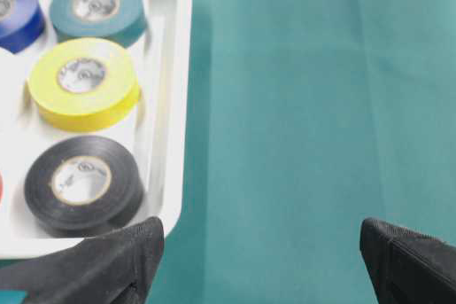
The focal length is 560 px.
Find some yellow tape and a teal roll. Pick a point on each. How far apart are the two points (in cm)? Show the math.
Yellow tape: at (83, 83), depth ≈ 40.2 cm
Teal roll: at (119, 21), depth ≈ 43.1 cm
Difference in the image plane ≈ 5.7 cm
Depth difference = 43.1 − 40.2 = 2.9 cm
Total distance = √(difference in the image plane² + depth difference²) = √(5.7² + 2.9²) = 6.4 cm
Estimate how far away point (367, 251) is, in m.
0.16
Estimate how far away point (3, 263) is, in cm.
34.5
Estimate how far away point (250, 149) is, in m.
0.39
